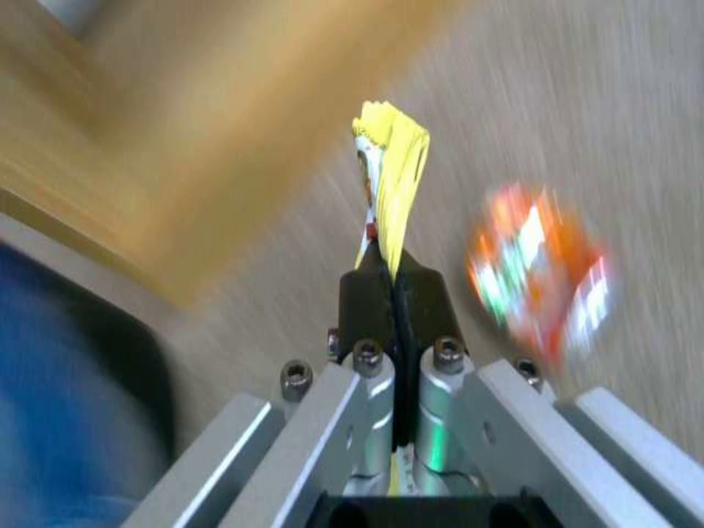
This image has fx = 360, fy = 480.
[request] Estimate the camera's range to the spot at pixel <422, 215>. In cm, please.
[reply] 43.0
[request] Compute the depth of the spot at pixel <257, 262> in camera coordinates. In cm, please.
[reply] 44.2
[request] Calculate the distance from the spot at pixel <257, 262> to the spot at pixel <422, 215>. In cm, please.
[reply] 20.7
